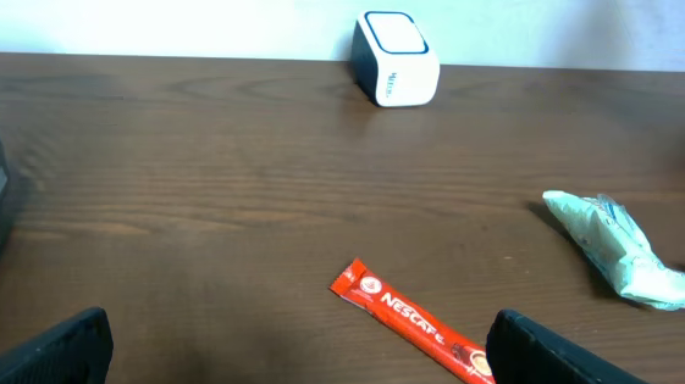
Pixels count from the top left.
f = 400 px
Input: Tell me if the white barcode scanner would slide into a 8 cm opening without touching the sides.
1: Yes
2: No
Output: 2: No
Input: Work out which of the long red snack wrapper and the white barcode scanner is closer to the camera.
1: the white barcode scanner
2: the long red snack wrapper
Output: 2: the long red snack wrapper
